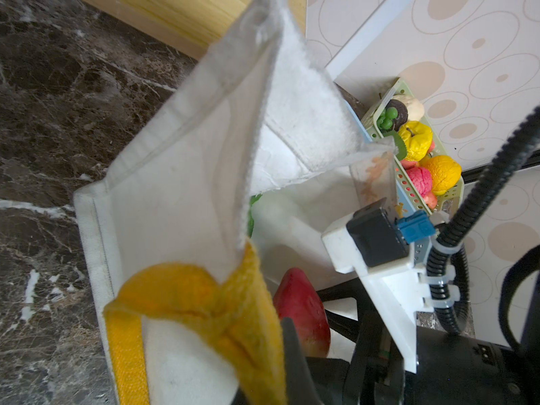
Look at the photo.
In the actual world, the spot at pixel column 485, row 278 is how far from the spot at pixel column 55, row 102? Roughly is fine. Answer in a sentence.
That's roughly 1023 millimeters.

What depth would a depth sensor at the camera report for the spot at pixel column 55, row 102? Roughly is fine. Tell me briefly.
About 241 millimeters.

Can you tell how far the spot at pixel column 295, row 374 is from the camera? Roughly is fine. Tell me briefly.
About 65 millimeters.

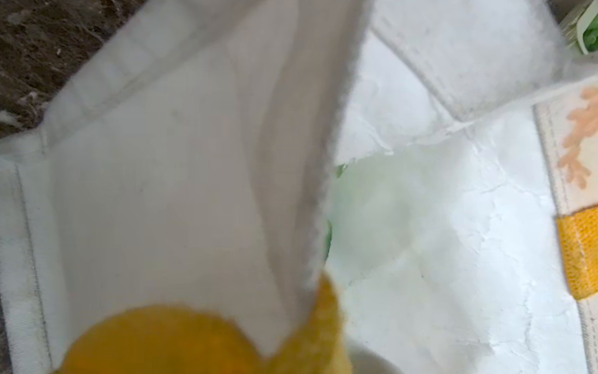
In the actual world, the spot at pixel column 552, row 269 is how far from the spot at pixel column 426, row 50? Roughly is fine. Answer in a sentence.
That's roughly 135 millimeters.

What depth would a depth sensor at the camera report for the spot at pixel column 548, row 348? Roughly is fine. Tell me briefly.
About 213 millimeters.

Can you tell how far the spot at pixel column 589, row 309 is from the camera? Roughly is fine. Tell me briefly.
About 198 millimeters.

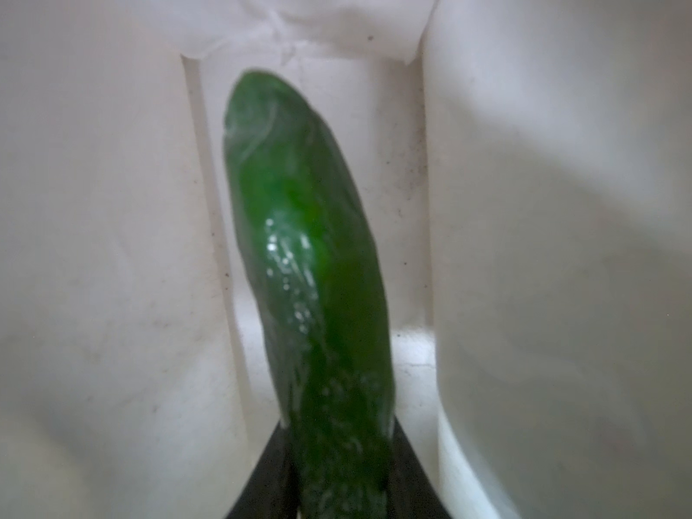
In the actual world, the spot at pixel column 361, row 450 is how far from the spot at pixel column 376, row 96? Roughly is fine. Answer in a sentence.
That's roughly 125 millimeters.

What depth would a depth sensor at the camera report for the spot at pixel column 376, row 96? Roughly is fine. Tell me briefly.
About 128 millimeters.

Can you tell how far the spot at pixel column 358, row 490 is from the camera? Roughly is fine. Tell me briefly.
About 64 millimeters.

